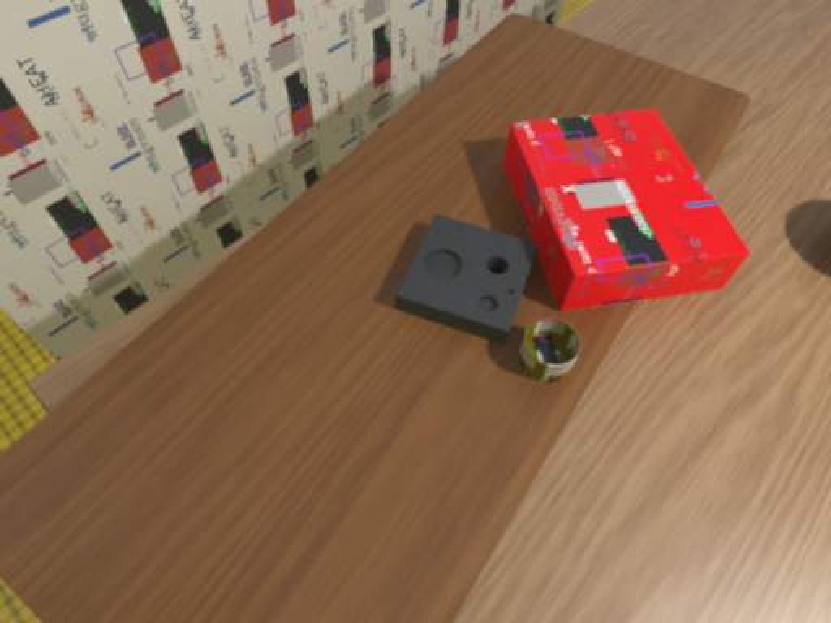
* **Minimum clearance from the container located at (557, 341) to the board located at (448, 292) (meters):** 0.011
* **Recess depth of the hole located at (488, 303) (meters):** 0.004
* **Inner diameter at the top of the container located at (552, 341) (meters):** 0.035
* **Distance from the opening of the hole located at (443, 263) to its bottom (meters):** 0.004
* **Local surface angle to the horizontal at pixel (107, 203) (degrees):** 90
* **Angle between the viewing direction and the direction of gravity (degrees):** 34
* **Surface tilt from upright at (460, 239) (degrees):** 90
